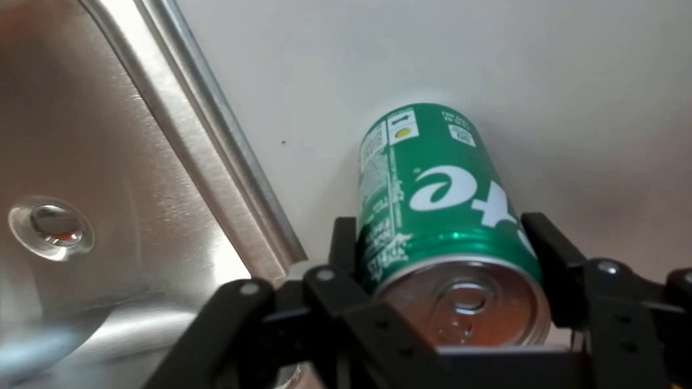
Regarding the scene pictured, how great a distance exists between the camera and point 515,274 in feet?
0.42

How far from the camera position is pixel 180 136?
8.79 inches

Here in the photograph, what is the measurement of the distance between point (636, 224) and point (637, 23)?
103 millimetres

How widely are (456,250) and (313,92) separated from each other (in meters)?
0.11

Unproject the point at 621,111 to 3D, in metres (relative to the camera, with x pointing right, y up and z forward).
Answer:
(0.120, 0.036, 0.209)

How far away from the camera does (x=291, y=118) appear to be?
0.22m

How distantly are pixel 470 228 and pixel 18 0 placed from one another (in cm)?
23.7

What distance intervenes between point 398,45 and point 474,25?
31 mm

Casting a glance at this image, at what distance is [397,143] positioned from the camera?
0.589 ft

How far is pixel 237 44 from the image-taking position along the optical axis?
0.20 metres

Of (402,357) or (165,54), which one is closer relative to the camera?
(402,357)

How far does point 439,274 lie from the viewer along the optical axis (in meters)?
0.13

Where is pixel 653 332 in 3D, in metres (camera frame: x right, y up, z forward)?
(0.058, -0.026, 0.091)

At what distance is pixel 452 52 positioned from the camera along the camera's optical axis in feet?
0.65

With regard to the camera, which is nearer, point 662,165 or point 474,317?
point 474,317

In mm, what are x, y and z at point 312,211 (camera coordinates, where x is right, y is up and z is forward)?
(-17, -9, 246)

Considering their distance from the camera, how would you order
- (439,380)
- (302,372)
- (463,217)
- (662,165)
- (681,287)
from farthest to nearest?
(302,372)
(662,165)
(463,217)
(681,287)
(439,380)

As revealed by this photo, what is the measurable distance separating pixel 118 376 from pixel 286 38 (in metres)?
0.34

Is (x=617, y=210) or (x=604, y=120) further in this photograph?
(x=617, y=210)

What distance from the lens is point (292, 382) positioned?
32.2 centimetres

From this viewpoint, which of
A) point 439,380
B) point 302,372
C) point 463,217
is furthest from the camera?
point 302,372

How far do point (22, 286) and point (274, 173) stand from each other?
332 millimetres

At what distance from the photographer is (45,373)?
43.4 cm
